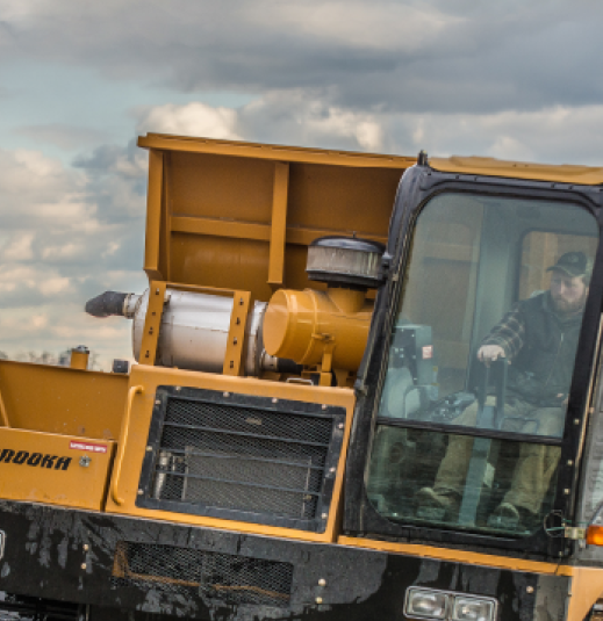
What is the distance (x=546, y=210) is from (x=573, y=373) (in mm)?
816

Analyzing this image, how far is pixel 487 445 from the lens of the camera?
39.6ft

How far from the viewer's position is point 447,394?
40.2 feet

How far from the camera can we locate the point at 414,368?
40.6ft

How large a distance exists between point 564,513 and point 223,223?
12.1 feet

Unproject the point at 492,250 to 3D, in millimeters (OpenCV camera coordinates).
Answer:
(834, -264, 12481)

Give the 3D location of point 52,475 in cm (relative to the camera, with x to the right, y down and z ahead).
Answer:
(-109, 73, 1259)

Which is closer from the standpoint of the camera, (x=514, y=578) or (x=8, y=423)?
(x=514, y=578)

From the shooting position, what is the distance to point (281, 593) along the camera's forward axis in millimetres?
11893

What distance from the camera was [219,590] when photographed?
1195 centimetres

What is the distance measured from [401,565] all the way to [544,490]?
29.1 inches

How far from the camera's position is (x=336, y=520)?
1216cm

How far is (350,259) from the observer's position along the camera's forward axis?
13.1 meters

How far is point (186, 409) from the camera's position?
41.9 ft

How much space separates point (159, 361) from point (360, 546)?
7.88ft

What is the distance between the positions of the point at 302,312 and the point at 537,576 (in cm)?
240

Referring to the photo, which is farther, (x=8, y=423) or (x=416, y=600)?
(x=8, y=423)

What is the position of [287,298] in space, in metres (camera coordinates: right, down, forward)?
(-0.07, -0.06, 13.57)

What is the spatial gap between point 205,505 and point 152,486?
281mm

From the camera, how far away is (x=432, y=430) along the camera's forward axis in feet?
39.9
